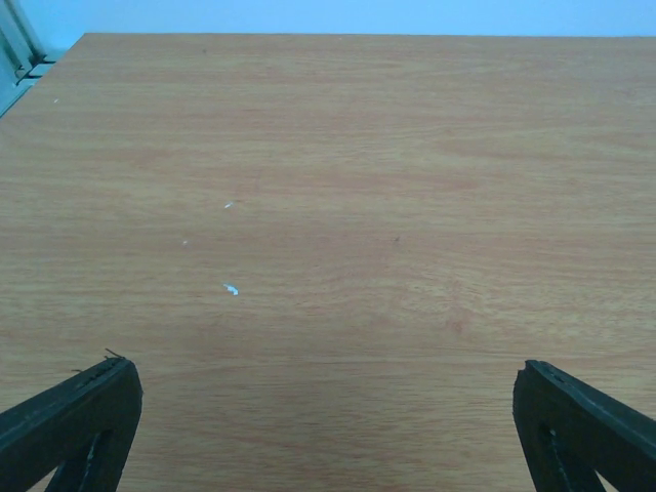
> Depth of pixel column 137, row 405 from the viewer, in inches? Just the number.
3.7
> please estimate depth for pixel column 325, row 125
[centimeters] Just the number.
29.3
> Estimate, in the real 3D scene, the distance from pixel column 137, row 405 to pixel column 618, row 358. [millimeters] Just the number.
193
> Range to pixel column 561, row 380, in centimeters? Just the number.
8.2
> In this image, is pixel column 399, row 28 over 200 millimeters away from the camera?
Yes.
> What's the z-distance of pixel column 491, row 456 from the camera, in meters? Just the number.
0.150
